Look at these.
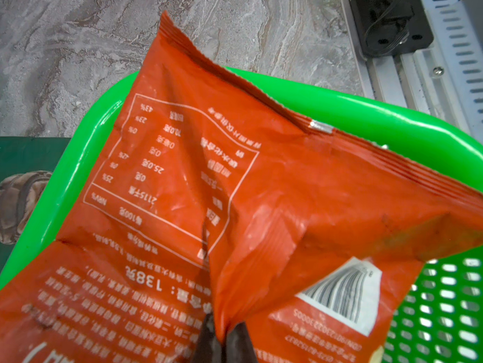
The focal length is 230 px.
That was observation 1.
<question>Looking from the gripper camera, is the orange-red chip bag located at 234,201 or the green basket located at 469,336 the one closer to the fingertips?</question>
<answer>The orange-red chip bag.</answer>
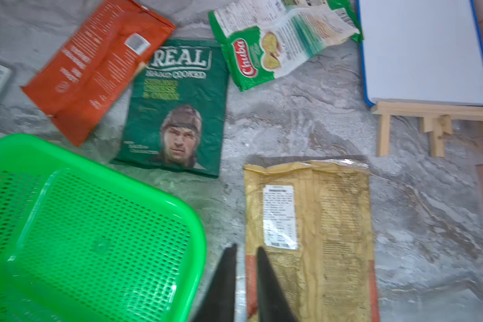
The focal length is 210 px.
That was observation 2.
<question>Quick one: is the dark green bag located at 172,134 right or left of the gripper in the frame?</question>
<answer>Left.</answer>
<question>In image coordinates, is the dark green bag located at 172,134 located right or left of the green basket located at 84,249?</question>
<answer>Right.</answer>
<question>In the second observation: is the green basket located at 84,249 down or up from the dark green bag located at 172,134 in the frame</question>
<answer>Down.</answer>
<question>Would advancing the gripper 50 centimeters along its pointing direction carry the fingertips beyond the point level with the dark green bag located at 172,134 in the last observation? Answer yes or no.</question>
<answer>Yes.</answer>
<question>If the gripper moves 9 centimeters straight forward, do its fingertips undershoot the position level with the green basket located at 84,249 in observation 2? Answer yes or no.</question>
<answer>Yes.</answer>
